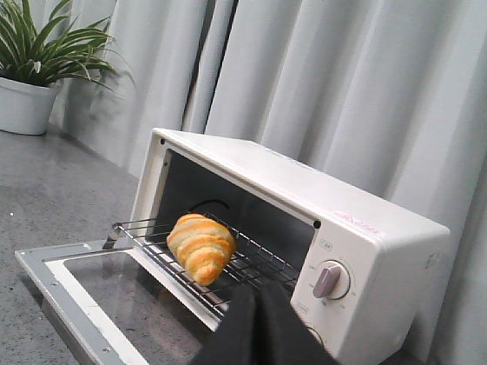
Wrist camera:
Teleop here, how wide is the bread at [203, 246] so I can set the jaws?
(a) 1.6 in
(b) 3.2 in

b

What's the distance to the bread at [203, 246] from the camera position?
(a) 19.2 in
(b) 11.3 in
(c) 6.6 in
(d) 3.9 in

a

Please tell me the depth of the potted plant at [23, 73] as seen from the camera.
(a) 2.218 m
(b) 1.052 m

b

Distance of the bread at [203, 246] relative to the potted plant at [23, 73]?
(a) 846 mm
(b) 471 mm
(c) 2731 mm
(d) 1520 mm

a

